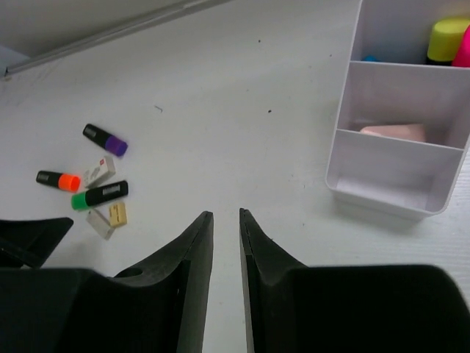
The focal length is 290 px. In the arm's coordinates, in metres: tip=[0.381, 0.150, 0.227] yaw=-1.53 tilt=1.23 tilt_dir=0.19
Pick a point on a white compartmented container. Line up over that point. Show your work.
White compartmented container: at (344, 158)
Spot straight below the gripper: (304, 247)
Offset right in the image: about 0.055 m
Offset up in the image: about 0.083 m
Image right, in the arm's axes = (cos(yaw), sin(yaw)) = (cos(-1.53), sin(-1.53)) = (0.041, -0.999)
Image up, in the arm's axes = (-sin(yaw), cos(yaw)) = (0.999, 0.041)
Move = offset right * image right + offset up * image up = 0.055 * (0.041, -0.999) + 0.083 * (0.999, 0.041) = (0.085, -0.052) m
New position = tip + move = (0.381, 0.150) + (0.085, -0.052) = (0.466, 0.098) m
Length of the move = sqrt(0.085^2 + (-0.052)^2) = 0.100 m
Lined up to begin with (within 0.02 m)? 0.100 >= 0.02, so no
